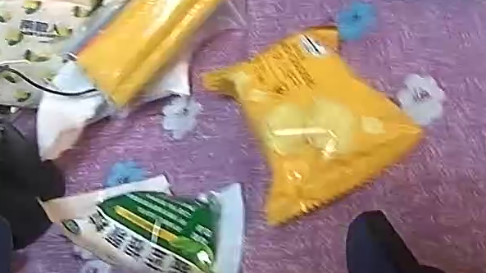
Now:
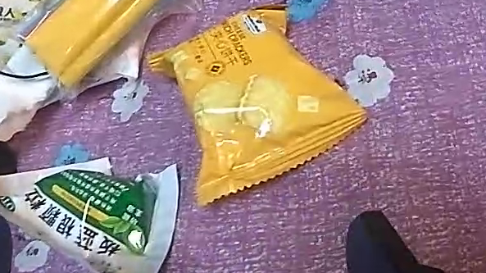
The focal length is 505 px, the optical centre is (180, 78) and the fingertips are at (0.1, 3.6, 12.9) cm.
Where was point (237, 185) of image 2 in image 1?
[307, 204]
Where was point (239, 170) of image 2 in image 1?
[308, 190]
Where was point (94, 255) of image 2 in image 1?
out of view
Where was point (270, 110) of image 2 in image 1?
[336, 131]
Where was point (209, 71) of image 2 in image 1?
[273, 93]
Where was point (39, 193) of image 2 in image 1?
[102, 215]
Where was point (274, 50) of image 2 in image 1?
[334, 71]
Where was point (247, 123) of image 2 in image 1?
[315, 144]
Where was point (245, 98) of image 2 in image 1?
[311, 120]
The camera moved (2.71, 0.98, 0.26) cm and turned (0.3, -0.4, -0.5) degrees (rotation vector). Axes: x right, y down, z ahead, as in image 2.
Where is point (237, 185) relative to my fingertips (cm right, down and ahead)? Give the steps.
In image 1: (307, 204)
Lens distortion: small
With the camera's turn undone = (307, 204) rotated by (-0.3, 0.4, 0.5) degrees = (310, 208)
Parallax in x = 310 - 237 = 73 px
Pixels from centre = 310 - 180 = 130 px
Depth = (focal length · move right - pixels from centre · move ahead) / parallax = (505 · 2.71 - 130 · 0.26) / 73 = (1368.55 - 33.8) / 73 = 1334.75 / 73 = 18.3 cm
Right of the camera = (x - centre x) · depth / focal length = (237 - 180) · 18.3 / 505 = 2.1 cm
Down from the camera = (y - centre y) · depth / focal length = (185 - 78) · 18.3 / 505 = 3.9 cm
From the fingertips = (right, down, depth) - fingertips = (2.1, 3.9, 18.3) - (0.1, 3.6, 12.9) = (2.0, 0.3, 5.4) cm
Between the fingers? no
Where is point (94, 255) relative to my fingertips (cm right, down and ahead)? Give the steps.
In image 1: out of view, so can't triangulate
Depth by eye ≈ 17.4 cm
Right of the camera ≈ -3.1 cm
Down from the camera ≈ 6.4 cm
From the fingertips = (right, down, depth) - fingertips = (-3.1, 6.4, 17.4) - (0.1, 3.6, 12.9) = (-3.2, 2.8, 4.5) cm
Between the fingers? no
